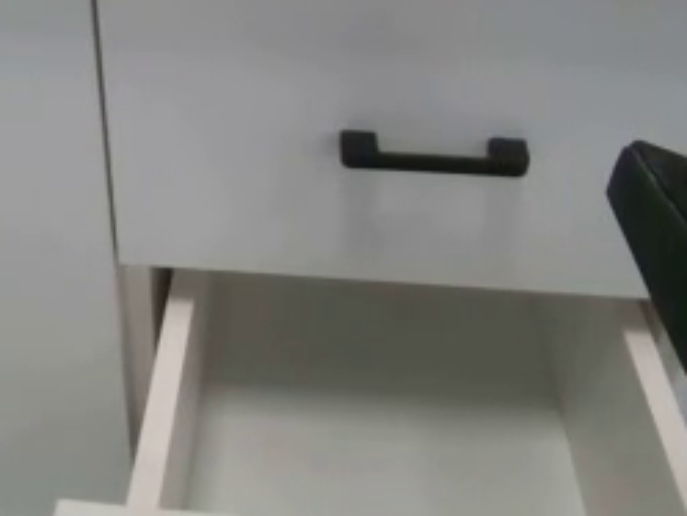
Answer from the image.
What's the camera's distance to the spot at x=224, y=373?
about 74.5 centimetres
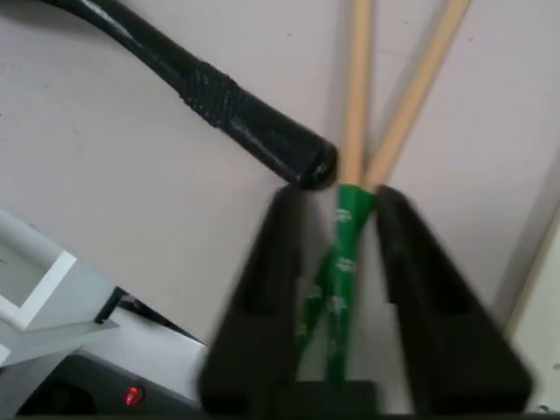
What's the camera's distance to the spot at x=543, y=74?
about 13.4 centimetres
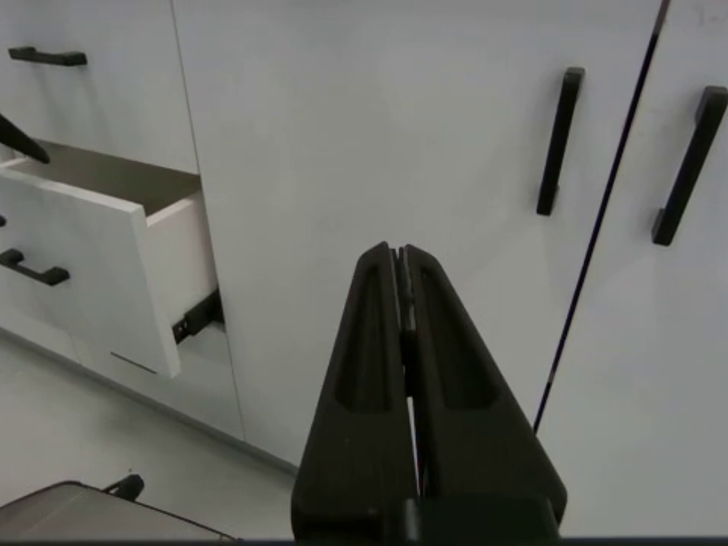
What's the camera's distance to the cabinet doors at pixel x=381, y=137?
about 44.3 centimetres
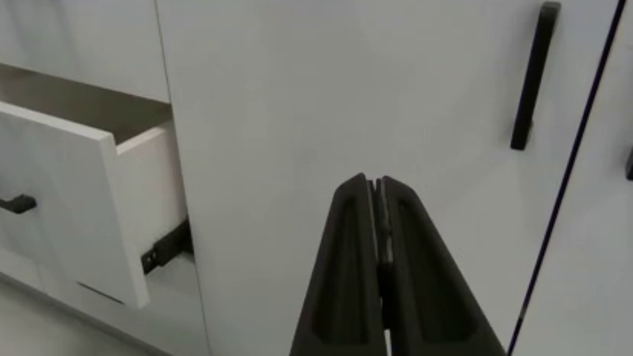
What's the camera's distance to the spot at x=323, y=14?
about 43.6 centimetres
